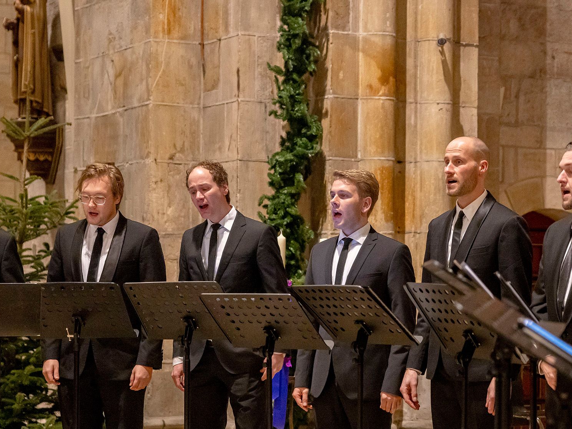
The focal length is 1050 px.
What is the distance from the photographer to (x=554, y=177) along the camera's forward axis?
8.67 meters

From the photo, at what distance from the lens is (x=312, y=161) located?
7.47 m

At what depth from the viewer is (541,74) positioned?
8.62 metres

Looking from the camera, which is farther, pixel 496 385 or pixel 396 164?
pixel 396 164

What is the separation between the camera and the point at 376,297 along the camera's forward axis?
4.07 meters

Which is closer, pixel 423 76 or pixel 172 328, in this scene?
pixel 172 328

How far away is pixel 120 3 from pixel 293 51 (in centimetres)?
164

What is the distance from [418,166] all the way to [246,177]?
123cm

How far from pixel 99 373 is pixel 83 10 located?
14.7 ft

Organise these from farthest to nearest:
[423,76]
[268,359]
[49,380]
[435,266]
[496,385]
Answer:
[423,76] > [49,380] > [268,359] > [496,385] > [435,266]

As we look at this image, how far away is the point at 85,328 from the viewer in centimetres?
479

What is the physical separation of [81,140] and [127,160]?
36.3 inches

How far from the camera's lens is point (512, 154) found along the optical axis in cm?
854

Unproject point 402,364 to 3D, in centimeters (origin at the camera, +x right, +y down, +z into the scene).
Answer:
(53, 68, 474)

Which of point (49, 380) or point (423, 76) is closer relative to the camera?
point (49, 380)

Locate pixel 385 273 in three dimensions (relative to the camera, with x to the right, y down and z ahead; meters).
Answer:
(0.46, 0.27, 4.85)

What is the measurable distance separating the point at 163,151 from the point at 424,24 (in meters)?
2.10

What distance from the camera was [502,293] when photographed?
3.21 metres

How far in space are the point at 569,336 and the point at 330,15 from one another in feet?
13.0

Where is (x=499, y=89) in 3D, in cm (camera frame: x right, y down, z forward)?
(173, -102, 848)

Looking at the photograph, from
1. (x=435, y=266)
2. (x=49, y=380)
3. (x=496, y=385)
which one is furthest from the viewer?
(x=49, y=380)

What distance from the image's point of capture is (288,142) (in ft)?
24.5

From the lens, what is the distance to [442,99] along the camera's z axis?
745 cm
